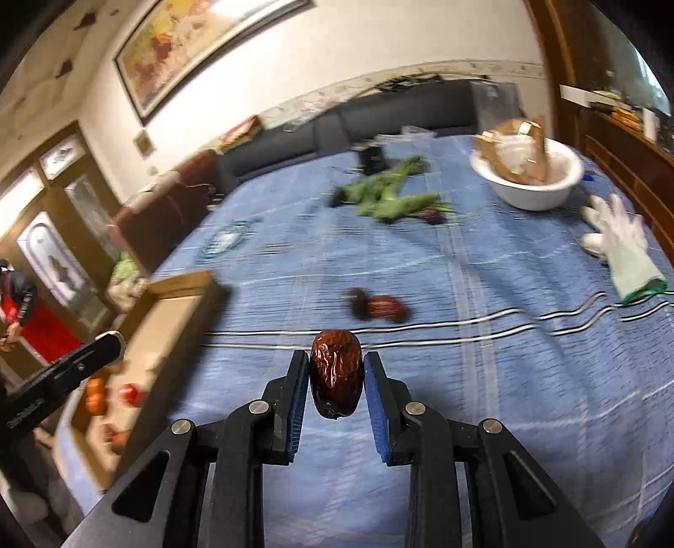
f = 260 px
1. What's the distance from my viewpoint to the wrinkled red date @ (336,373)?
I'd estimate 11.0cm.
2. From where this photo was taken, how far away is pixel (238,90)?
Maybe 128.3cm.
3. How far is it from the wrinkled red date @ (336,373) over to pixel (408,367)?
Somewhere around 8.4cm.
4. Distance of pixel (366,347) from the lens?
Looks like 19.9cm.
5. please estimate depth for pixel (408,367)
Roughly 17.3cm from the viewpoint.
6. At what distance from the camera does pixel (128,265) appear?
Maybe 190.6cm.
